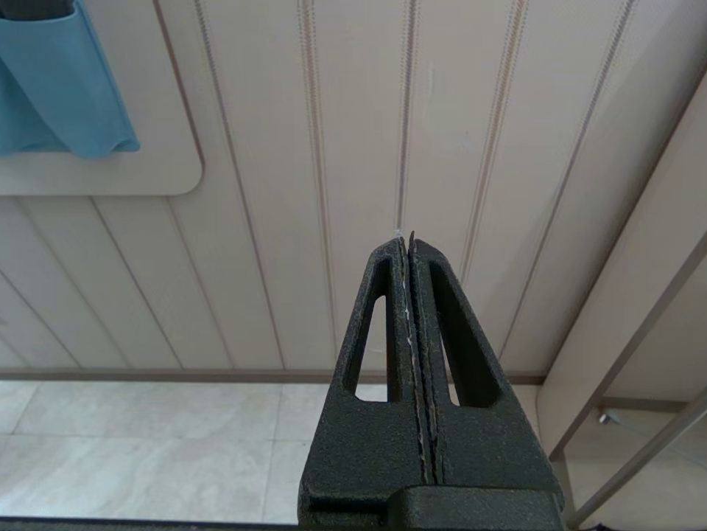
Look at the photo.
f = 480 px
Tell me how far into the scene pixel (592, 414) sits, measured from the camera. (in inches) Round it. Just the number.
41
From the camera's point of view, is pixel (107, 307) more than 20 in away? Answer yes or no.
yes
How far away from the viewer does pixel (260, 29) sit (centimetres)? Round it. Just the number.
55
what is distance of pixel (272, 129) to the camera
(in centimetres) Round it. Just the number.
64
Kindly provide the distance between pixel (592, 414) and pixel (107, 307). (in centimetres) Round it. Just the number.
104
